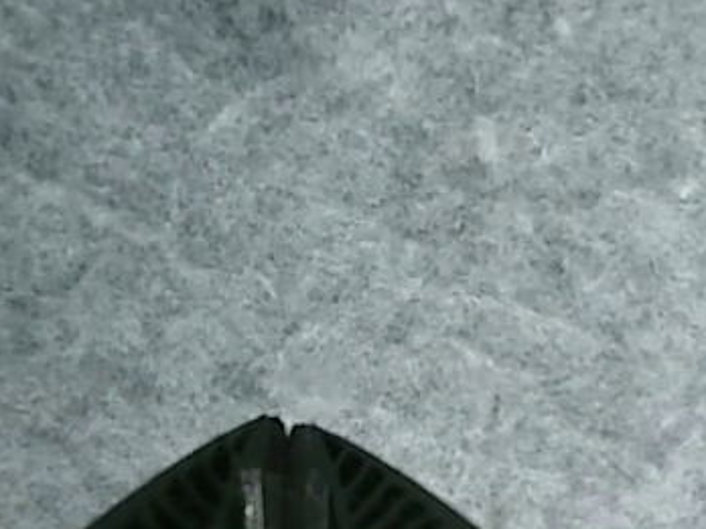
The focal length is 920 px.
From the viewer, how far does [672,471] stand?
18.9cm

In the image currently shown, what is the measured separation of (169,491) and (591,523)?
0.369 ft

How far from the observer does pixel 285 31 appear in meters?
0.165

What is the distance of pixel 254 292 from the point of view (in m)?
0.178

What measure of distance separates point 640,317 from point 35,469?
0.410ft

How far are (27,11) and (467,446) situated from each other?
0.117 metres

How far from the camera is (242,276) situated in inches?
6.99

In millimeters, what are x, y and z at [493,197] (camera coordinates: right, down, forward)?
(26, -13, 172)

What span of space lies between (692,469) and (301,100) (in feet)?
0.357

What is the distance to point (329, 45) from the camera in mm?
165

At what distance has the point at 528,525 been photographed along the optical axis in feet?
0.632

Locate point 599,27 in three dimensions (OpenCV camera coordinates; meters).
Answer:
(0.044, -0.042, 0.163)

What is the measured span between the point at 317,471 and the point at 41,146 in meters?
0.090

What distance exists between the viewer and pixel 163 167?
0.172 metres

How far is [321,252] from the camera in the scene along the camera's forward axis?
17.6 centimetres

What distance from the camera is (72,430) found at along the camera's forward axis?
187mm

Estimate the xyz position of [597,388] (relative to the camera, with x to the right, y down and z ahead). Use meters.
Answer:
(0.049, 0.025, 0.183)

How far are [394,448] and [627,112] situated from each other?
0.080 metres
